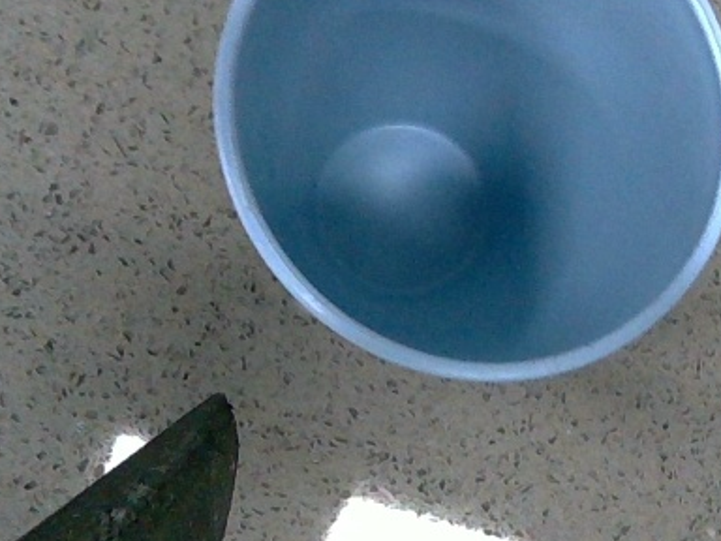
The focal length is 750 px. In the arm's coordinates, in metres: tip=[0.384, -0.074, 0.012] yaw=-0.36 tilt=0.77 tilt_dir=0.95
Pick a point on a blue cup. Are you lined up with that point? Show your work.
Blue cup: at (477, 109)
Where the gripper would land, going straight down: (404, 440)
Error right in the picture ≈ 0.009 m
Error up in the picture ≈ 0.081 m
Picture right, in the arm's axes = (cos(yaw), sin(yaw)) = (cos(-0.36), sin(-0.36)) = (0.936, -0.352)
Picture up, in the arm's axes = (-sin(yaw), cos(yaw)) = (0.352, 0.936)
Move = error right × picture right + error up × picture up = 0.009 × (0.936, -0.352) + 0.081 × (0.352, 0.936) = (0.037, 0.073) m
Target = tip + move = (0.384, -0.074) + (0.037, 0.073) = (0.421, -0.001) m
Length of the move = √(0.037² + 0.073²) = 0.082 m
Lined up (within 0.02 m)? 0.082 ≥ 0.02, so no
